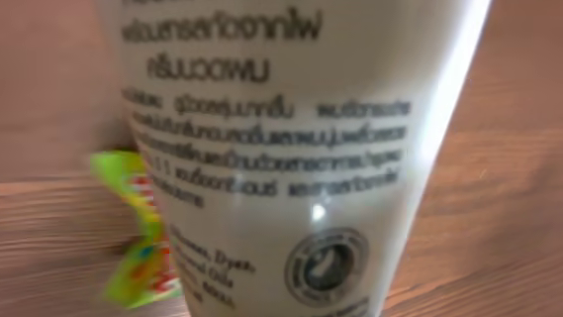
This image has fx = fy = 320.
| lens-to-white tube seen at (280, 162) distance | 4.8 cm |
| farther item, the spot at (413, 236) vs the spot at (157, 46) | the spot at (413, 236) |
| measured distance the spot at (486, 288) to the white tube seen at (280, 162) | 45.1 cm |
